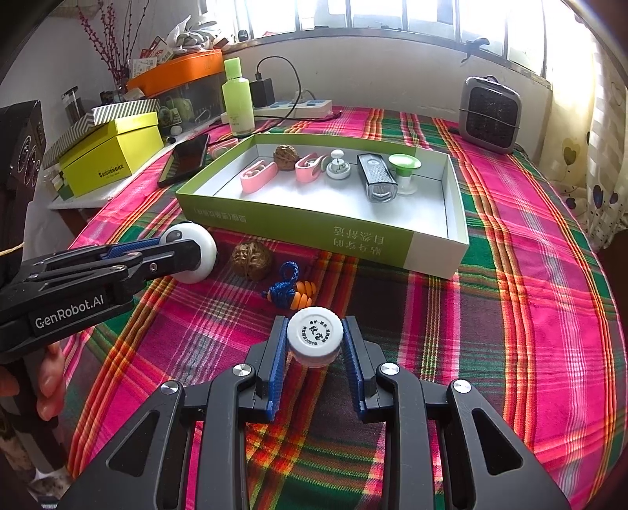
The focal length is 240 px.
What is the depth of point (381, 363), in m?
0.083
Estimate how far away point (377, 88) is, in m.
0.485
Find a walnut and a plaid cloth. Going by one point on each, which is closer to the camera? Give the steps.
Walnut: at (251, 259), depth ≈ 15.1 cm
Plaid cloth: at (317, 463), depth ≈ 8.8 cm
Comparison: 8.8 < 15.1
Closer: plaid cloth
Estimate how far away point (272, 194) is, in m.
0.233
